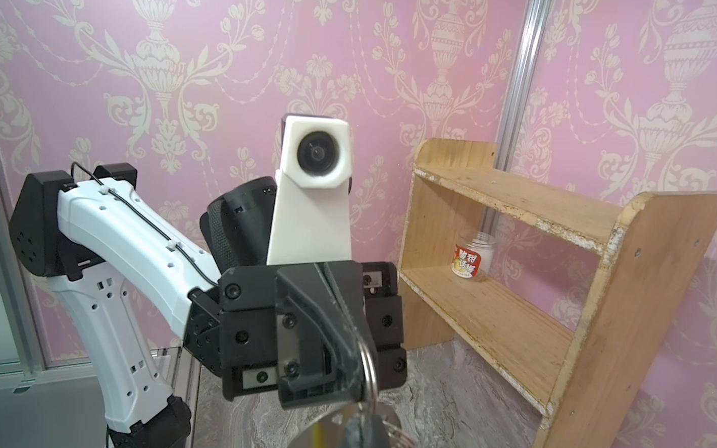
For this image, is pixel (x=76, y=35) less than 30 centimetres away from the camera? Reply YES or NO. NO
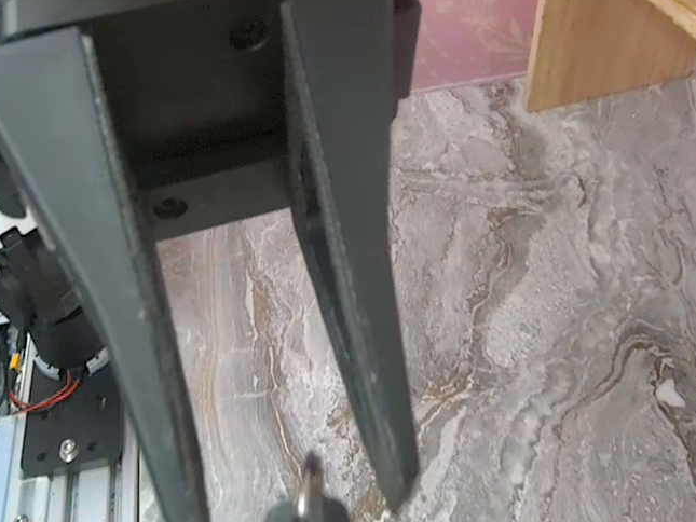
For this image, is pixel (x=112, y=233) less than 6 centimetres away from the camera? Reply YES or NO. NO
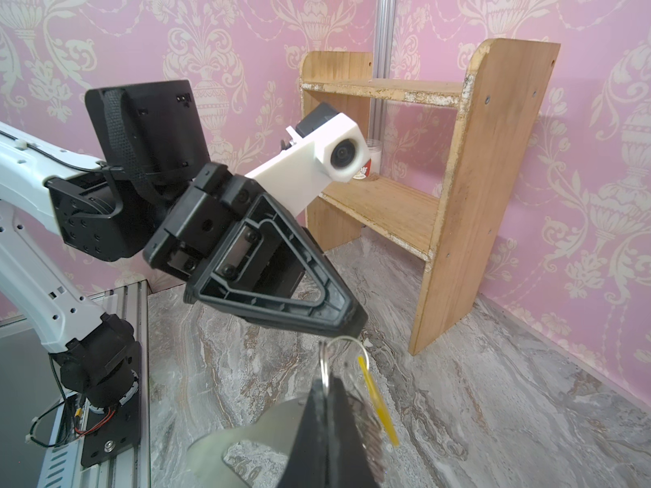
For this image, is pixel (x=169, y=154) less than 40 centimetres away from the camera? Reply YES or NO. YES
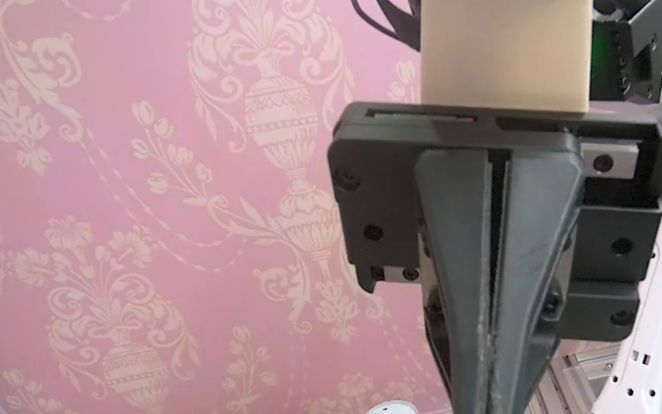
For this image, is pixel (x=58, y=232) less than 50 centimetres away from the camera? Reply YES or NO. NO
